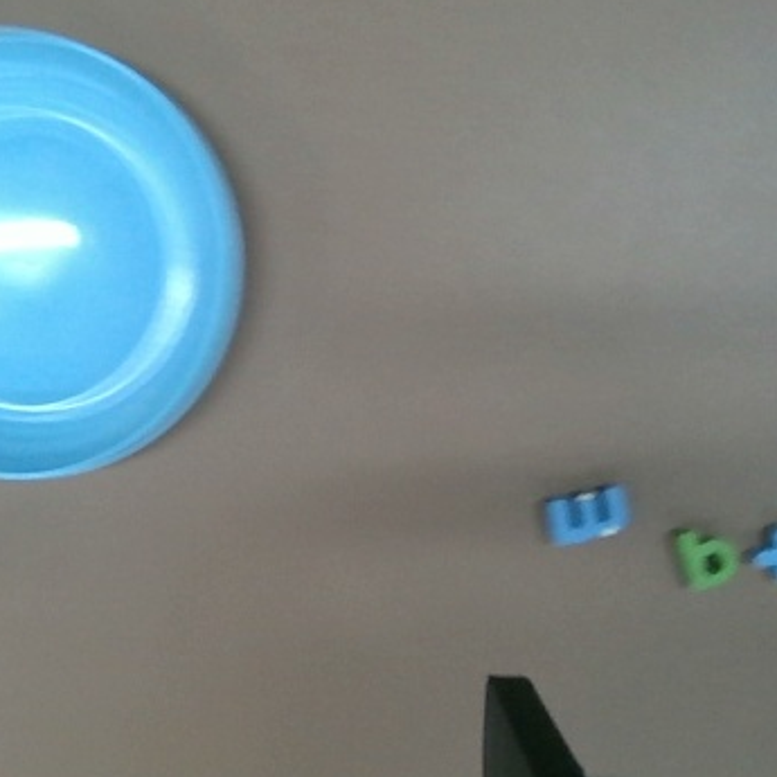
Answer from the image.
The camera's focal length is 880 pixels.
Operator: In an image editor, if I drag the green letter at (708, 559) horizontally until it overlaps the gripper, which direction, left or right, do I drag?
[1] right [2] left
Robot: 2
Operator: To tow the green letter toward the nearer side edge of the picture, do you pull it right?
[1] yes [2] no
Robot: 1
